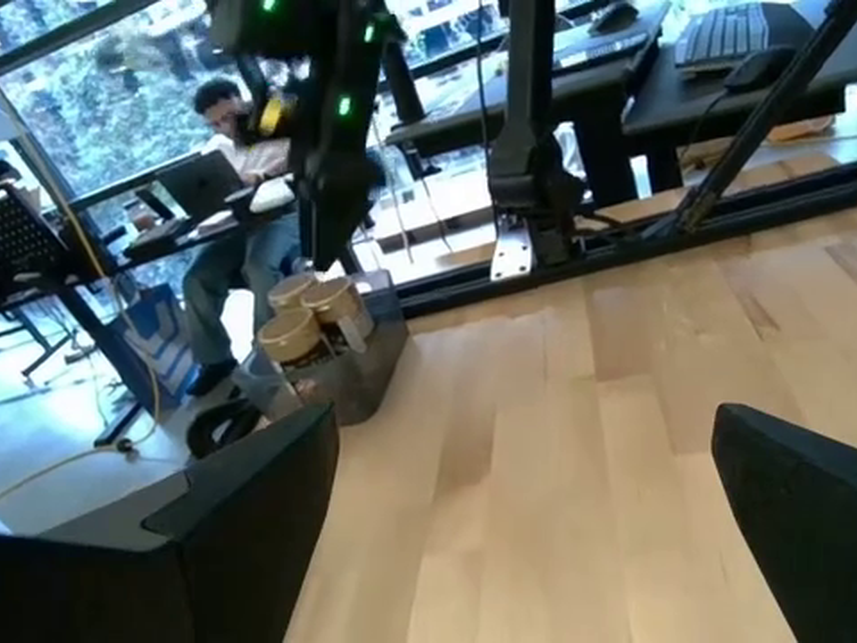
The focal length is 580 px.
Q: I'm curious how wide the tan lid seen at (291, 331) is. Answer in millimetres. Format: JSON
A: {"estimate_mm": 57}
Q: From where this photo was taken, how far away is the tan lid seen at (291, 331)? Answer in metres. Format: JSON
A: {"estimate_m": 0.569}
